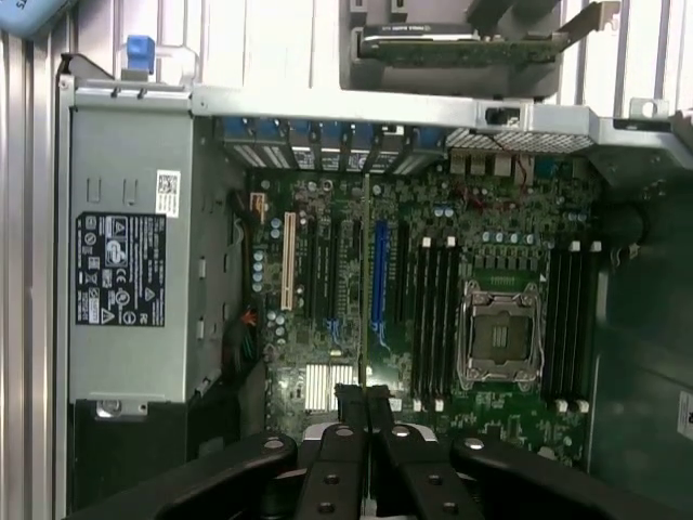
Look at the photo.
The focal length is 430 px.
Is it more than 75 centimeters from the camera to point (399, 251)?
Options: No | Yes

No

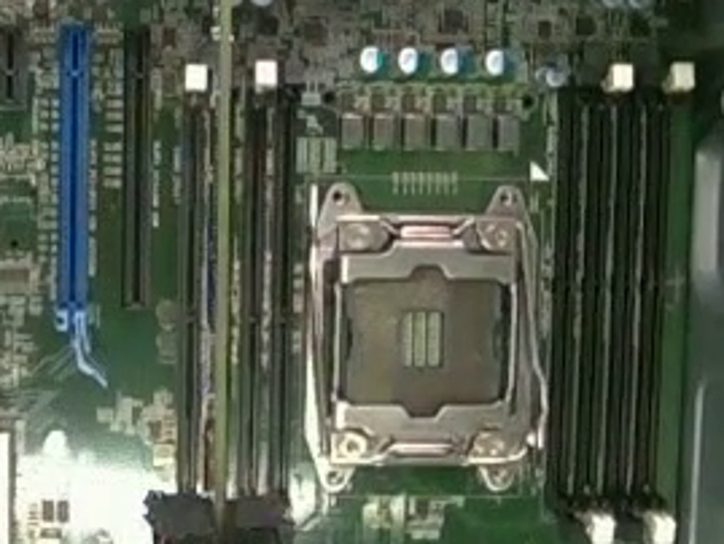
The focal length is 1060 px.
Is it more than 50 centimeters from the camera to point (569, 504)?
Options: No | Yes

No

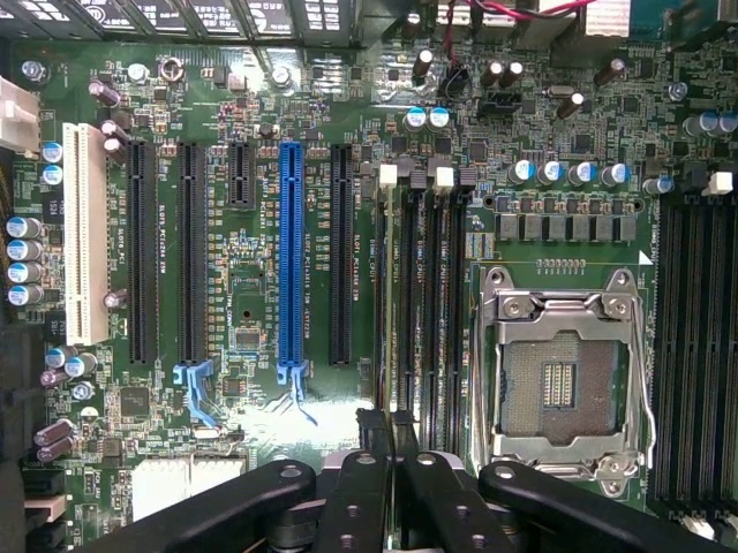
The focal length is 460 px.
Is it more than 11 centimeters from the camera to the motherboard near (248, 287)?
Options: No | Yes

Yes

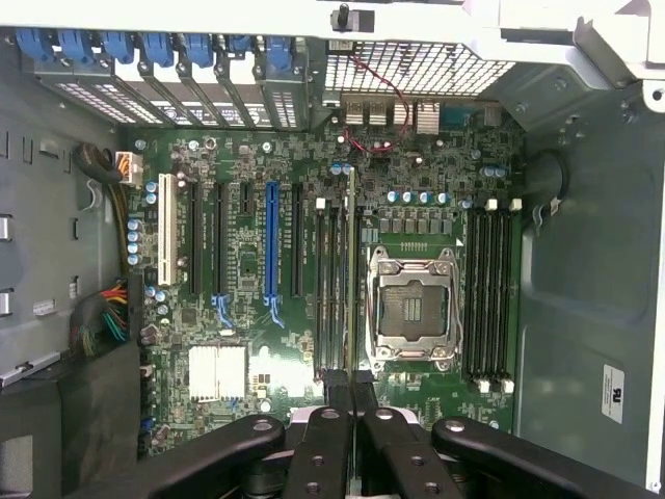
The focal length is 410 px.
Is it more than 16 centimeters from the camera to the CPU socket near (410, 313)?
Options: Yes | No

Yes

